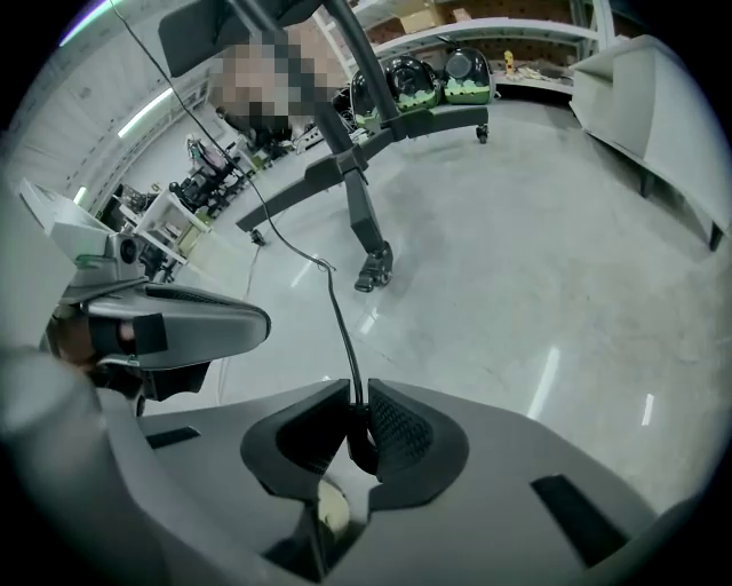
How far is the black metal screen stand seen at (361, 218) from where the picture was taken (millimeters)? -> approximately 188 mm
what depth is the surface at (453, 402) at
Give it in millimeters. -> approximately 68 mm
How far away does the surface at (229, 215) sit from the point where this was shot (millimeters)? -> approximately 1436 mm
